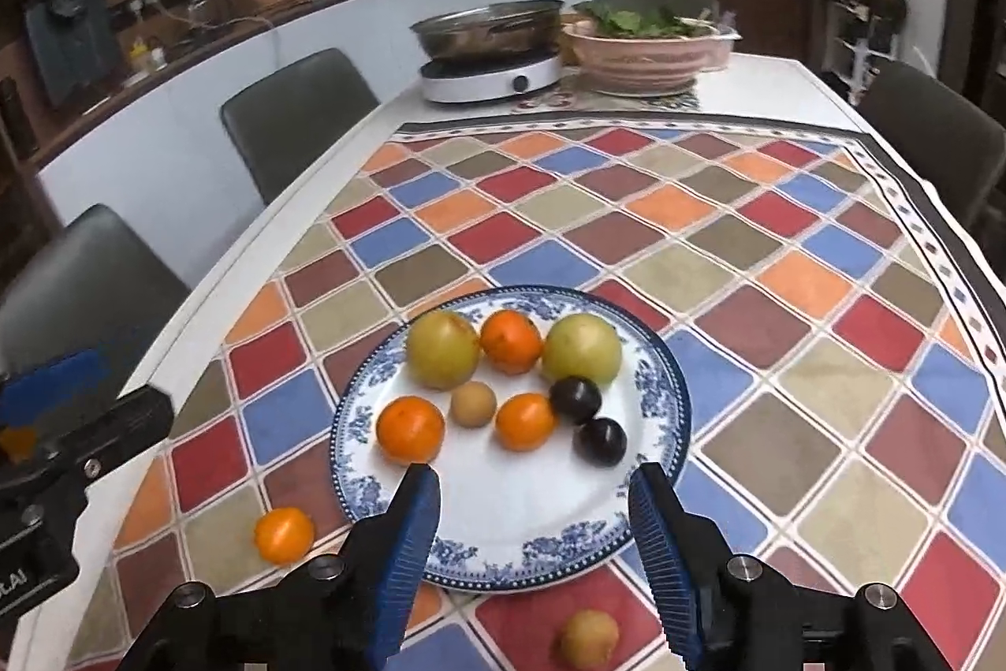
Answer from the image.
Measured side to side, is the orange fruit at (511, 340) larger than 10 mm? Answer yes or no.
yes
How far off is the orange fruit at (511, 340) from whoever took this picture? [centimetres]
29.5
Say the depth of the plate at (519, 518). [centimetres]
24.5
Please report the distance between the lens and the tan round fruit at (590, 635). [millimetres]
182
